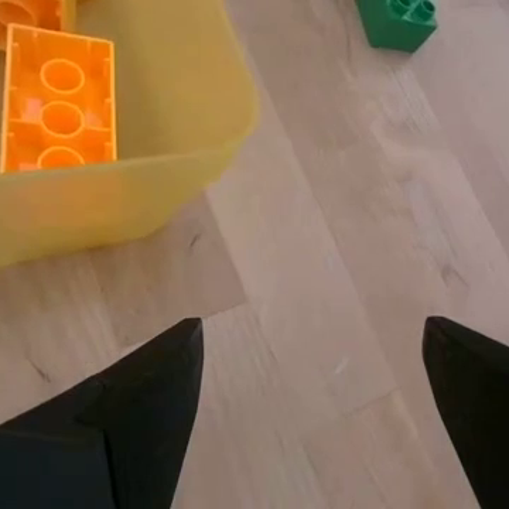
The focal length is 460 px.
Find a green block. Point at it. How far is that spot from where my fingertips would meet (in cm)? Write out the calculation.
Where the fingertips would meet: pixel (311, 335), depth ~ 10.9 cm
Green block: pixel (389, 28), depth ~ 23.1 cm
Forward = object depth - fingertip depth = 23.1 - 10.9 = 12.2 cm
Right of the fingertips ~ 5.2 cm
Down from the fingertips ~ -13.5 cm
Total distance = sqrt(forward**2 + right**2 + down**2) = sqrt(12.2**2 + 5.2**2 + (-13.5)**2) = 18.9 cm
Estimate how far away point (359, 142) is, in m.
0.211
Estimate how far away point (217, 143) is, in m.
0.127
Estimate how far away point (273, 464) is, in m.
0.147
